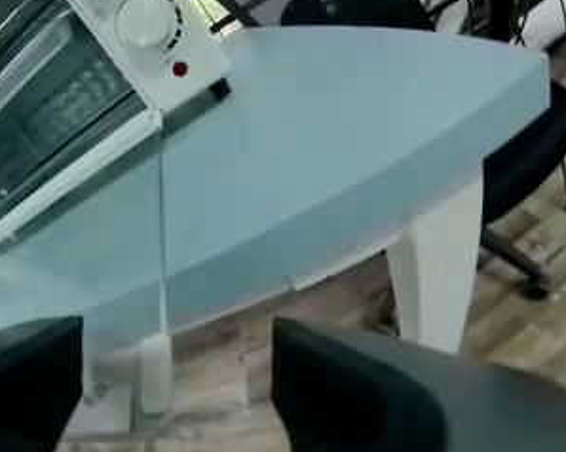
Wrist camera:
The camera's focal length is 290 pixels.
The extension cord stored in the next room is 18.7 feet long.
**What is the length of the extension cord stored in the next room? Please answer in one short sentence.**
The extension cord is 18.7 feet long.

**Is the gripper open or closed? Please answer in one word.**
Open

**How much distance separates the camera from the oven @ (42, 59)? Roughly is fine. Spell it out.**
one hundred sixty-four millimetres

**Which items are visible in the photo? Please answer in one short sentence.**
A white toaster oven, a table, part of a black chair, the floor and the dark gripper jaws are visible.

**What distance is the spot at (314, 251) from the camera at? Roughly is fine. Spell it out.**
one hundred sixteen millimetres

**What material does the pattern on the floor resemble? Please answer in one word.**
Wood

